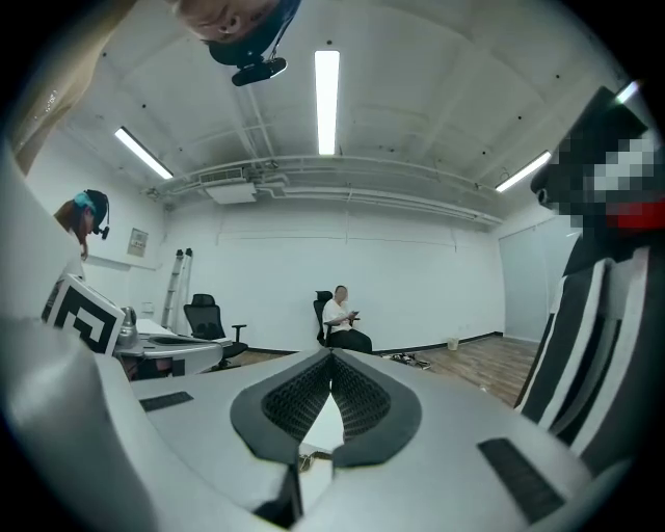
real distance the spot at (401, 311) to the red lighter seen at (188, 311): Red lighter not visible.
distance from the spot at (397, 297) to the spot at (370, 326): 70cm.
the spot at (418, 303) camera range: 263cm.
seated person position in the image: (340, 316)
